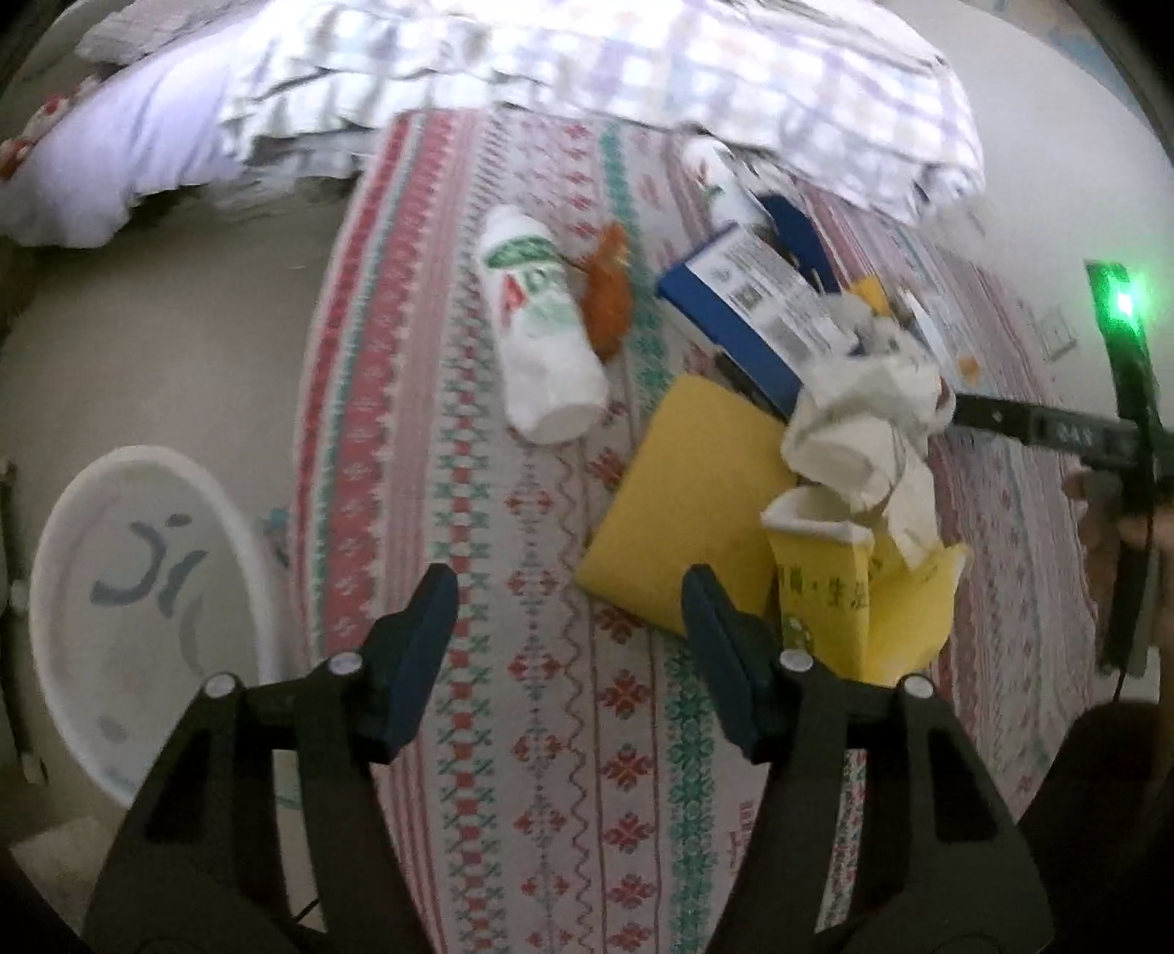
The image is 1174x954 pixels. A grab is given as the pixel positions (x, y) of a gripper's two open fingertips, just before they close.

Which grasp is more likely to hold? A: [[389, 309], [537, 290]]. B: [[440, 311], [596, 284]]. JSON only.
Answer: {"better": "B", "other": "finger_hits_object"}

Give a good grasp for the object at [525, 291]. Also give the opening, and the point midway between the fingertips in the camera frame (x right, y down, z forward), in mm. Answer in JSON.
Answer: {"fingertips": [[460, 329], [583, 314]], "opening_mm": 53, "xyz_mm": [-19, -58, 181]}

